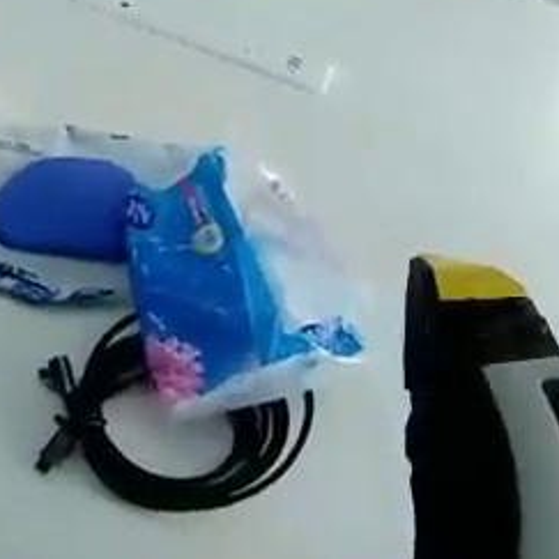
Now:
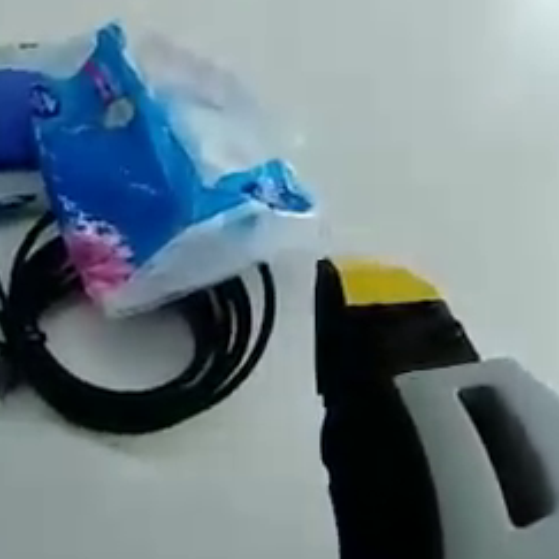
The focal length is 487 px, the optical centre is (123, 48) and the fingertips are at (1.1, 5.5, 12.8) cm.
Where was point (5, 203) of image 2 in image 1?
[83, 293]
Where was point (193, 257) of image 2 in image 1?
[258, 386]
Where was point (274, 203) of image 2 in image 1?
[332, 346]
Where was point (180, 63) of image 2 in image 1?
[275, 208]
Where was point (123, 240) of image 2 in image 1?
[197, 356]
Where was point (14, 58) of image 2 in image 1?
[105, 148]
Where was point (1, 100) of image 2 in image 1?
[91, 191]
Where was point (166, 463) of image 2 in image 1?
[191, 540]
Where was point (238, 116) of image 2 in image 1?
[319, 269]
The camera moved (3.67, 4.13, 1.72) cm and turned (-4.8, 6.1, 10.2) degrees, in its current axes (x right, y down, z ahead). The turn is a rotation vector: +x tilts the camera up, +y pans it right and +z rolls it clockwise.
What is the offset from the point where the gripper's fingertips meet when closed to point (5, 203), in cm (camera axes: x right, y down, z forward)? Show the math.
In image 1: (83, 293)
Lens distortion: too large to triangulate
Estimated depth ~ 24.4 cm
Right of the camera ~ -6.2 cm
Down from the camera ~ 8.3 cm
Offset = (right, down, depth) - fingertips = (-6.2, 8.3, 24.4) - (1.1, 5.5, 12.8) = (-7.3, 2.8, 11.6) cm
Would closing now pinch that exact spot? no
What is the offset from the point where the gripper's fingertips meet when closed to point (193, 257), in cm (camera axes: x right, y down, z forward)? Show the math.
In image 1: (258, 386)
Lens distortion: too large to triangulate
Estimated depth ~ 16.2 cm
Right of the camera ~ 2.5 cm
Down from the camera ~ 7.5 cm
Offset = (right, down, depth) - fingertips = (2.5, 7.5, 16.2) - (1.1, 5.5, 12.8) = (1.4, 2.0, 3.4) cm
Would closing now pinch that exact spot? no
